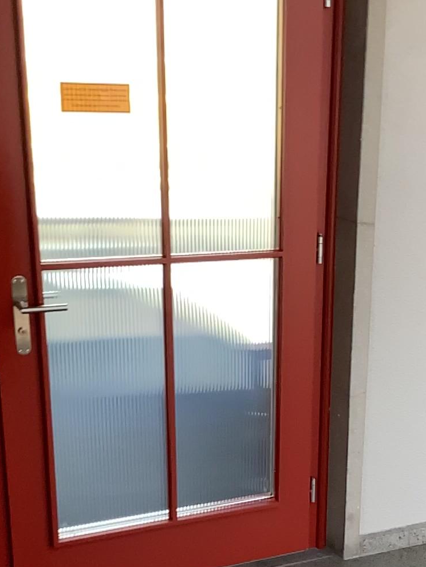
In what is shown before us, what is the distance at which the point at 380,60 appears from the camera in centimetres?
286

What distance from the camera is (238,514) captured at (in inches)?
122

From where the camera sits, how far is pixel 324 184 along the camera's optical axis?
9.66ft

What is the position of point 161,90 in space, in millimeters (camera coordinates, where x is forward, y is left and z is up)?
(2710, 145, 552)

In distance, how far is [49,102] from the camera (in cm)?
262

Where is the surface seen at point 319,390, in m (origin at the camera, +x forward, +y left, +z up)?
(3.09, -0.37, -0.36)

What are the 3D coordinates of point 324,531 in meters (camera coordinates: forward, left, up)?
(3.20, -0.40, -0.89)

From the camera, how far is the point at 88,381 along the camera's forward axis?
111 inches

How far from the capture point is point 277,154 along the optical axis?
2890 mm

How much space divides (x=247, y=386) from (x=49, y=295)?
2.33 feet

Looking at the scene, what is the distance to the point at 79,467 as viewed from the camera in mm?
2889

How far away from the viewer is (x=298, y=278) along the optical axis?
3.00m

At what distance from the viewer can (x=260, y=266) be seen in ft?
9.63
